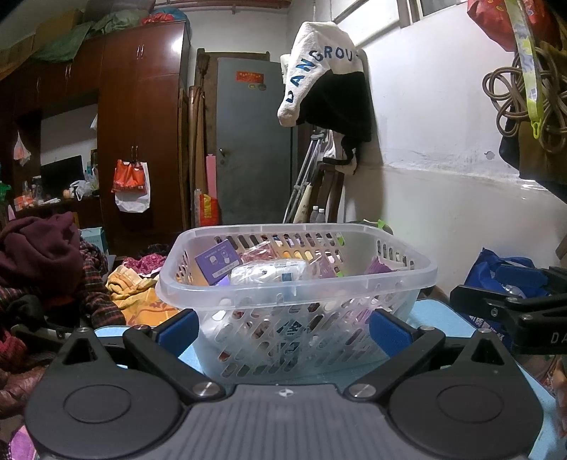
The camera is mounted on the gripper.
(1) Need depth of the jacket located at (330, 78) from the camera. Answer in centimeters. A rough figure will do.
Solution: Depth: 106 centimeters.
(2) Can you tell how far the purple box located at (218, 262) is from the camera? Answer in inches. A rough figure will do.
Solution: Close to 13 inches.
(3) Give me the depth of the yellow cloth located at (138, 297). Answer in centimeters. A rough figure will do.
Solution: About 89 centimeters.
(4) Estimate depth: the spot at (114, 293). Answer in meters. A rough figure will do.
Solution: I'd estimate 0.94 meters.
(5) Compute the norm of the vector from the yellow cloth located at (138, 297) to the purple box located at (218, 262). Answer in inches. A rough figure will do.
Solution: approx 30 inches
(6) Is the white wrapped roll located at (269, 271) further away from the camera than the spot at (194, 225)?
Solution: no
